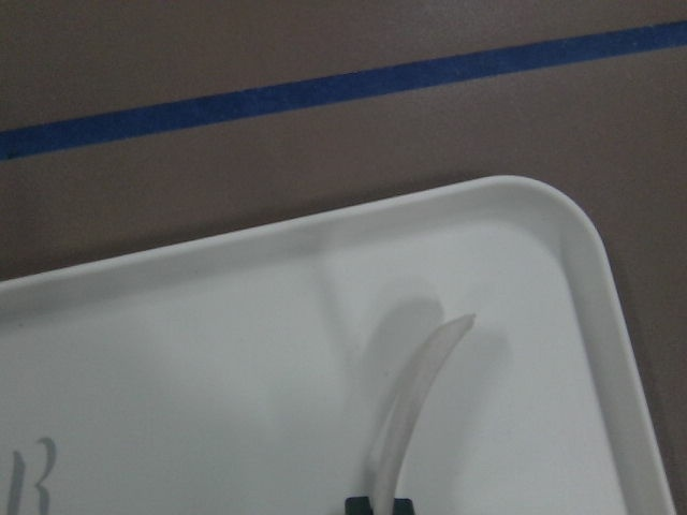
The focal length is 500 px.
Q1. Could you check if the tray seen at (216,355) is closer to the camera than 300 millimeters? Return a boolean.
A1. True

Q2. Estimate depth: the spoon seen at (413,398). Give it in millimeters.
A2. I'd say 167 millimeters.

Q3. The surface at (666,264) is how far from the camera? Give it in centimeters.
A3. The camera is 18.2 centimeters from the surface at (666,264).

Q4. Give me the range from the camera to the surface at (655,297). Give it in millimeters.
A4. Maybe 180 millimeters.

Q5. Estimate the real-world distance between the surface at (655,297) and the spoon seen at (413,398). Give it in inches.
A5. I'd say 3.8 inches.

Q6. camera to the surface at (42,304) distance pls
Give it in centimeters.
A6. Roughly 15.9 centimeters from the viewpoint.

